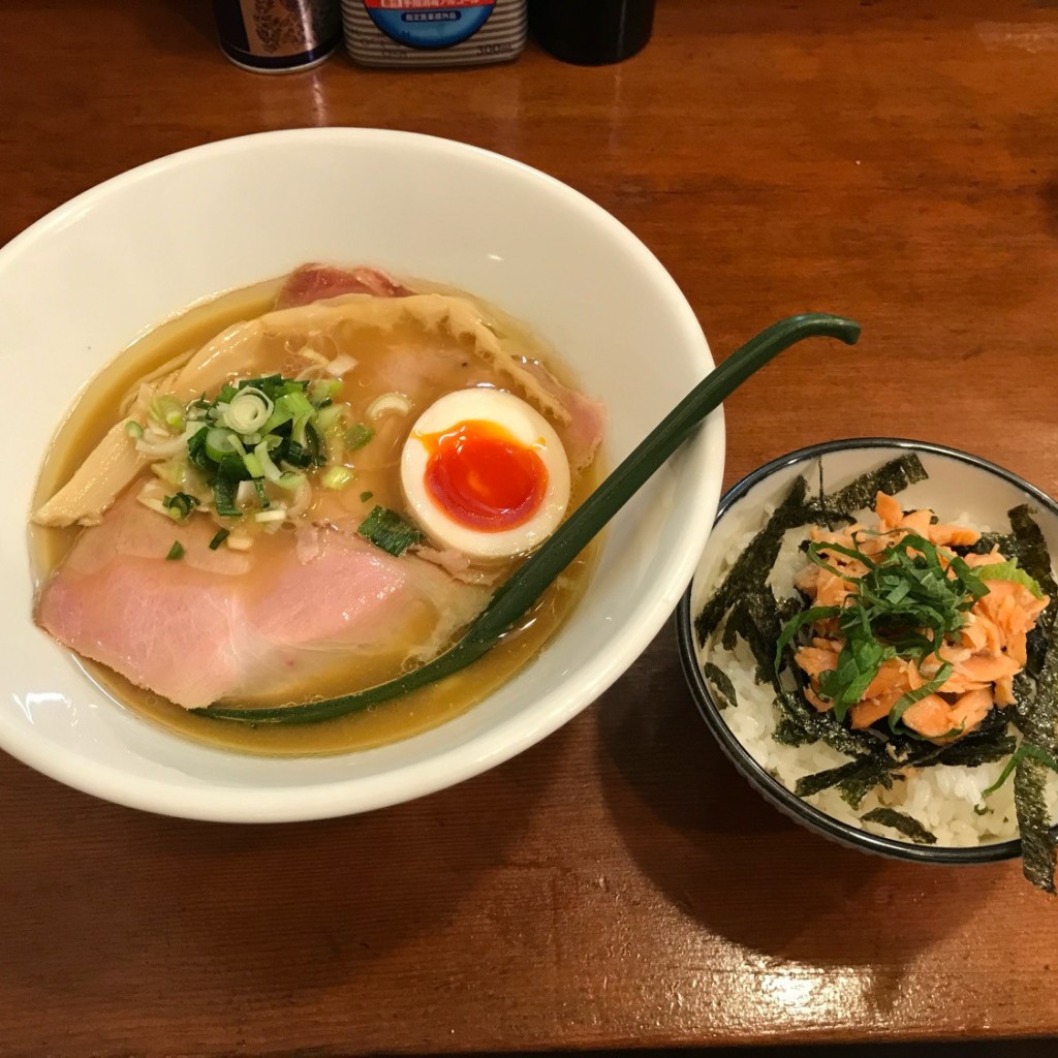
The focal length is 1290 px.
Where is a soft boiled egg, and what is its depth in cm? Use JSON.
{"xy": [486, 474], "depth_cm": 37.8}
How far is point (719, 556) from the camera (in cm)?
37.4
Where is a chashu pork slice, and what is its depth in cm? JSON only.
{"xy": [241, 604], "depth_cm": 35.3}
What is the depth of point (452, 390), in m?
0.398
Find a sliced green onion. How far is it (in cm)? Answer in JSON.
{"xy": [390, 531], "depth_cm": 37.0}
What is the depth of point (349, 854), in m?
0.349
